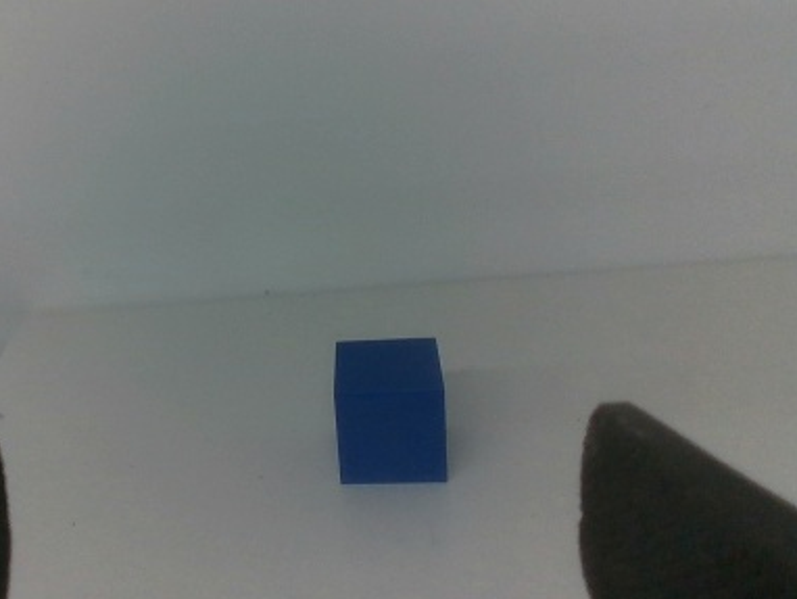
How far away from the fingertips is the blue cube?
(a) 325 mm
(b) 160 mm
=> (a) 325 mm
